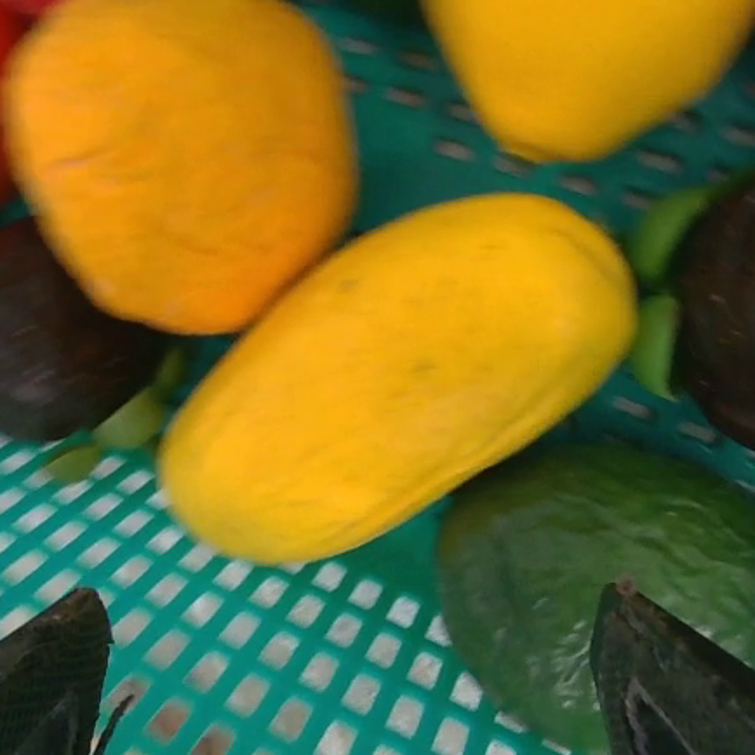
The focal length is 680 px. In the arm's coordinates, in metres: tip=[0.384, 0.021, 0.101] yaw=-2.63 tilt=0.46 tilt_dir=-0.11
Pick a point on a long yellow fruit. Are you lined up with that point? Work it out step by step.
Long yellow fruit: pixel (400, 367)
Going straight down, the gripper lands at: (436, 510)
Error right in the image ≈ -0.005 m
Error up in the image ≈ 0.030 m
Image right, in the arm's axes = (cos(yaw), sin(yaw)) = (cos(-2.63), sin(-2.63)) = (-0.872, -0.490)
Image up, in the arm's axes = (-sin(yaw), cos(yaw)) = (0.490, -0.872)
Move = error right · image right + error up · image up = -0.005 · (-0.872, -0.490) + 0.030 · (0.490, -0.872) = (0.019, -0.024) m
Target = tip + move = (0.384, 0.021) + (0.019, -0.024) = (0.403, -0.003) m
Length of the move = √(0.019² + (-0.024)²) = 0.031 m
Lined up (within 0.02 m)? 0.031 ≥ 0.02, so no
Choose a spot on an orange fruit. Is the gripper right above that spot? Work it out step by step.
Orange fruit: pixel (185, 141)
Going straight down, the gripper lands at: (436, 510)
Error right in the image ≈ -0.042 m
Error up in the image ≈ 0.071 m
Image right, in the arm's axes = (cos(yaw), sin(yaw)) = (cos(-2.63), sin(-2.63)) = (-0.872, -0.490)
Image up, in the arm's axes = (-sin(yaw), cos(yaw)) = (0.490, -0.872)
Move = error right · image right + error up · image up = -0.042 · (-0.872, -0.490) + 0.071 · (0.490, -0.872) = (0.071, -0.041) m
Target = tip + move = (0.384, 0.021) + (0.071, -0.041) = (0.455, -0.020) m
Length of the move = √(0.071² + (-0.041)²) = 0.082 m
Lined up (within 0.02 m)? 0.082 ≥ 0.02, so no
